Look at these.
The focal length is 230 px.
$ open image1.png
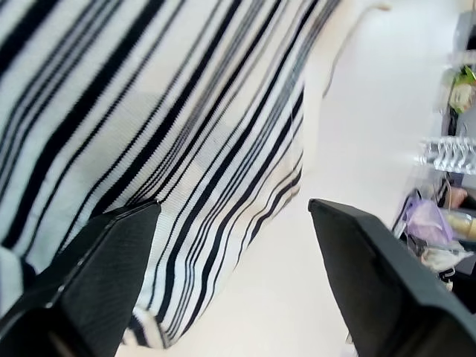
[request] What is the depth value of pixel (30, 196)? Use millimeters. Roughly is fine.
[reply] The depth is 69 millimetres.
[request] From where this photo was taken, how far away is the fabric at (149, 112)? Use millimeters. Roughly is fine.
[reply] 81 millimetres from the camera.
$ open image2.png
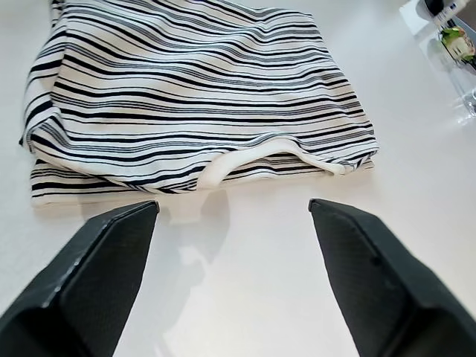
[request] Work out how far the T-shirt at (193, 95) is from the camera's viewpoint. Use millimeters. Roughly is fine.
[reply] Its depth is about 209 millimetres.
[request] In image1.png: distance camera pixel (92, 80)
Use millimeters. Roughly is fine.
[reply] It's 69 millimetres away.
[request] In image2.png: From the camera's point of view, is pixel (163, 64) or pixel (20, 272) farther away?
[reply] Pixel (163, 64), by depth.
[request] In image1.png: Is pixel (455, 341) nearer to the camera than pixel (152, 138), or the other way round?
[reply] Pixel (455, 341) is closest.
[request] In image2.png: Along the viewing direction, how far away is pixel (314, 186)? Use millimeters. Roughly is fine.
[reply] 231 millimetres.
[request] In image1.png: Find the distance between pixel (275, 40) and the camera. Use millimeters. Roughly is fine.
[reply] Its depth is about 108 millimetres.
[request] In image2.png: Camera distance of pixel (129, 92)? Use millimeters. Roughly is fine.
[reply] 182 millimetres from the camera.
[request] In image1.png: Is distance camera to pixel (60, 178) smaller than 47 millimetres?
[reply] no
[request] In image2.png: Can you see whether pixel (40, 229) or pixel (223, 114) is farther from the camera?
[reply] Pixel (223, 114) is the farther one.
